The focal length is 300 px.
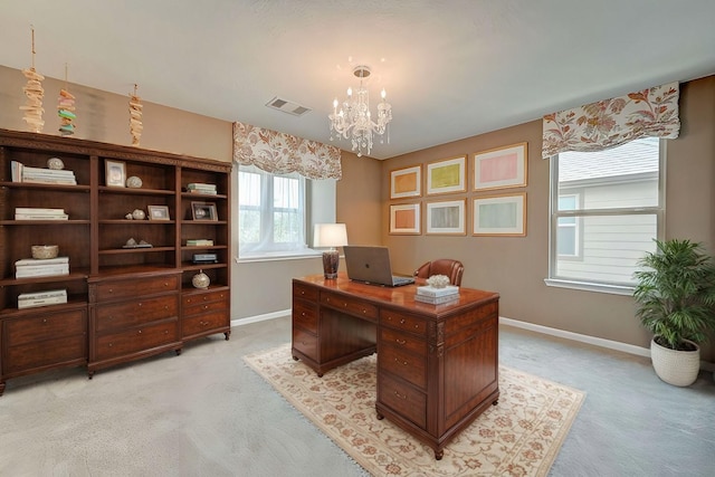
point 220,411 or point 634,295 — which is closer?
point 220,411

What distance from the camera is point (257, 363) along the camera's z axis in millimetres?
2725

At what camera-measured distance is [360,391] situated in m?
2.25

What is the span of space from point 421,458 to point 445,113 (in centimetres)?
318

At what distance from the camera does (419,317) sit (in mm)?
1623

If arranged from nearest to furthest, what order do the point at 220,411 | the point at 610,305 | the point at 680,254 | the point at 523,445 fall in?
the point at 523,445 → the point at 220,411 → the point at 680,254 → the point at 610,305

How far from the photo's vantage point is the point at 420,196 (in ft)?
15.7

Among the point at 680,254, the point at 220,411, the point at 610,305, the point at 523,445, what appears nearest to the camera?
the point at 523,445

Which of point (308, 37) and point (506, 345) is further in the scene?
point (506, 345)

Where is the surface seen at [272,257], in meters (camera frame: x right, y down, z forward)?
(-1.17, 0.26, 4.07)

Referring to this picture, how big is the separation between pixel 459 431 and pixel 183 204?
133 inches

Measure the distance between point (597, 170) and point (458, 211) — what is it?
1.61 metres

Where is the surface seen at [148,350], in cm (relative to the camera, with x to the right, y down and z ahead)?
(-190, 101, 270)

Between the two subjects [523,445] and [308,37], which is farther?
[308,37]

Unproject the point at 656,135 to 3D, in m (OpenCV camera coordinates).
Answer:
(2.74, -0.94, 2.73)

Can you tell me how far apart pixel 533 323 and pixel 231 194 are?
4.04 m

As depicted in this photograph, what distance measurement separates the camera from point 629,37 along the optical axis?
2.01 m

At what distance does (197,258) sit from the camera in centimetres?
328

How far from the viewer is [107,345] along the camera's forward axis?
251 cm

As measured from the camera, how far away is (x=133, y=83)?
105 inches

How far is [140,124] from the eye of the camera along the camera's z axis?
9.16 feet

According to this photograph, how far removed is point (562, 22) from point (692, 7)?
0.67m

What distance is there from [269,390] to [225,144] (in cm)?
284
